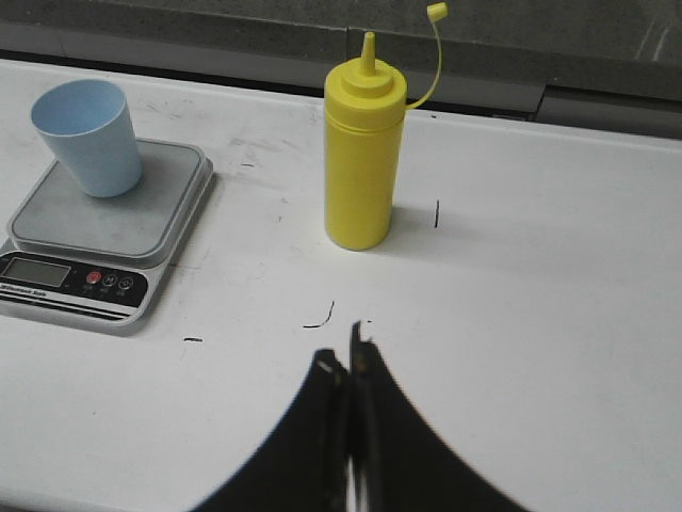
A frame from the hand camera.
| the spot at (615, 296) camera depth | 19 in |
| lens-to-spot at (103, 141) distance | 17 in |
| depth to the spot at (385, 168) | 17 in |
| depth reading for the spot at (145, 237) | 18 in |
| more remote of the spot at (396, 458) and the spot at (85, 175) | the spot at (85, 175) |
